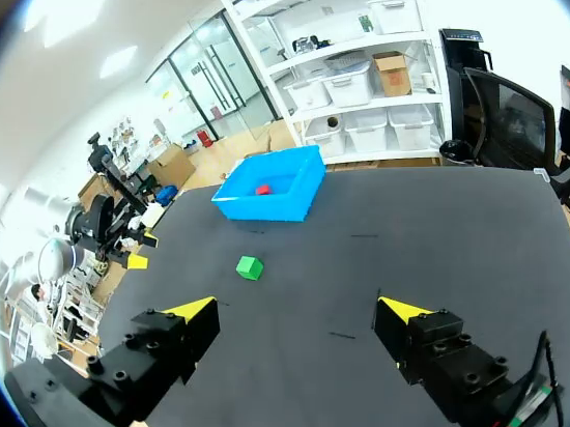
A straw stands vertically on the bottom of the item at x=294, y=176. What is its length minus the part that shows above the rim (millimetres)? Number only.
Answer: 69
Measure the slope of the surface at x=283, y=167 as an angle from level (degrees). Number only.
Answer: 84
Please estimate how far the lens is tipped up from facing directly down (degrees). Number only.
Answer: 53
